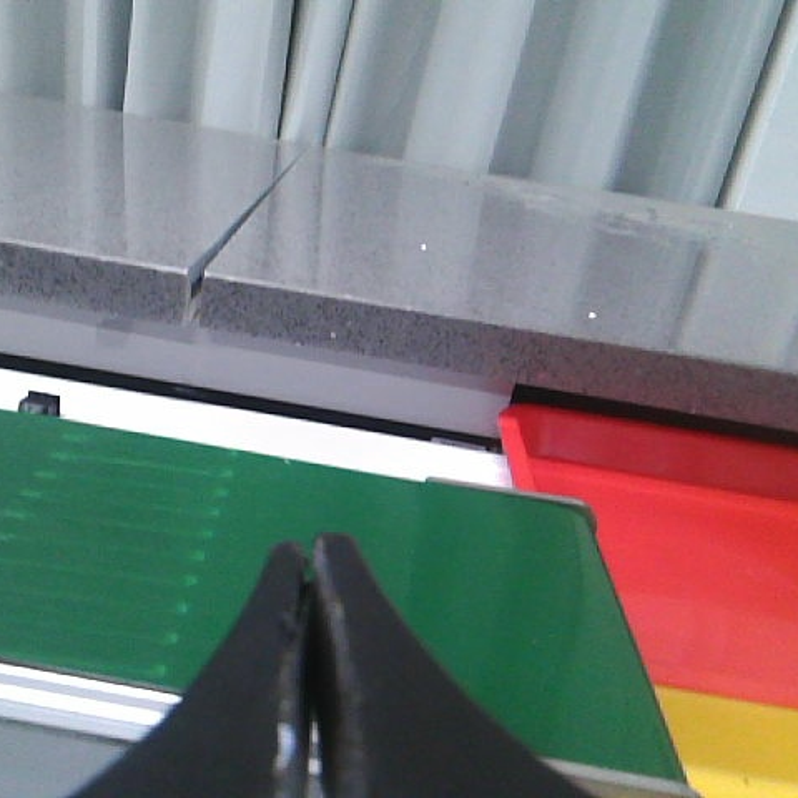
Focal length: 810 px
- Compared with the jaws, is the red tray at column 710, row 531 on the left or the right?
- Right, that's it.
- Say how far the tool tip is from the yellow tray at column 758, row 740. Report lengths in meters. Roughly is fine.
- Approximately 0.29 meters.
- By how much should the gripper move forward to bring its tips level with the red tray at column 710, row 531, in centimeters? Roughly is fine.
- The red tray at column 710, row 531: 33 centimeters.
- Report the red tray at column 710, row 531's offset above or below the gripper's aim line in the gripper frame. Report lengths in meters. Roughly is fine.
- You'd move 0.19 meters down.
